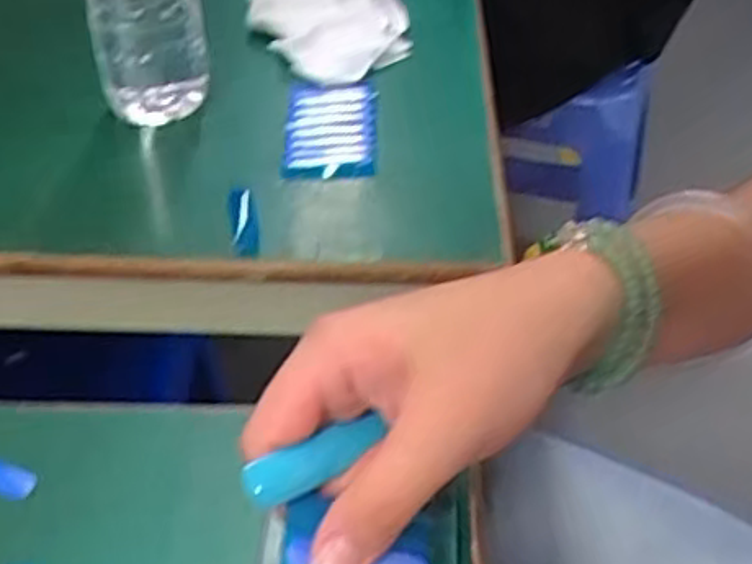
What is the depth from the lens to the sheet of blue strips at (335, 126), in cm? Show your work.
Opposite edges: (283, 132), (376, 132)
Actual size across the line of sight ~ 5.6 cm
Size in pixels = 376 - 283 = 93 px
Focal length ~ 910 px
Distance = focal length * actual size / size in pixels = 910 * 5.6 / 93 = 54.8 cm
